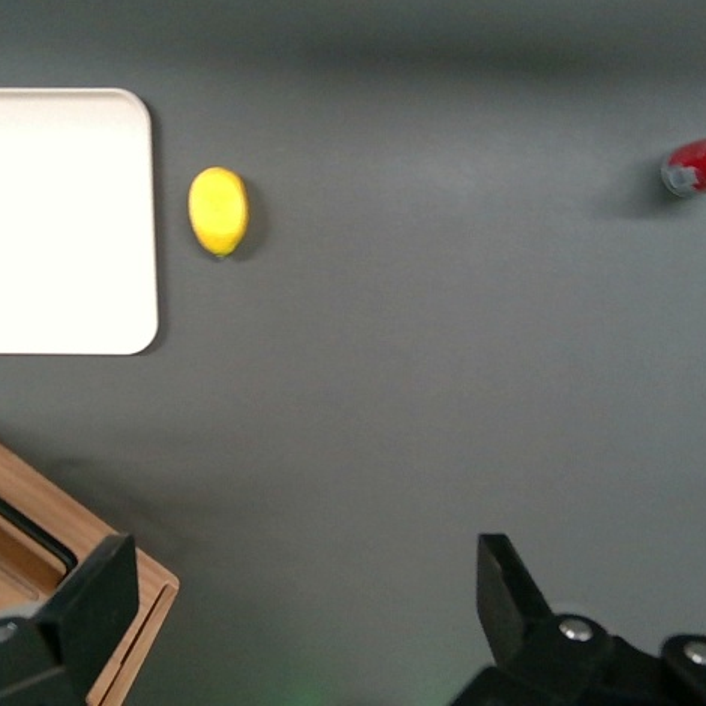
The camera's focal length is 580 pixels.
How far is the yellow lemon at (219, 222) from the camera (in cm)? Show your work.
Real size: about 8.5 cm
Opposite edges: (214, 167), (223, 255)
Size in pixels = sqrt((223 - 214)^2 + (255 - 167)^2) = 88 px
Distance from the camera = focal length * real size / size in pixels = 580 * 8.5 / 88 = 56.0 cm
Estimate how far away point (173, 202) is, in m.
0.60
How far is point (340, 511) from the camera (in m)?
0.65
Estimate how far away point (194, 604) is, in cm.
67.2
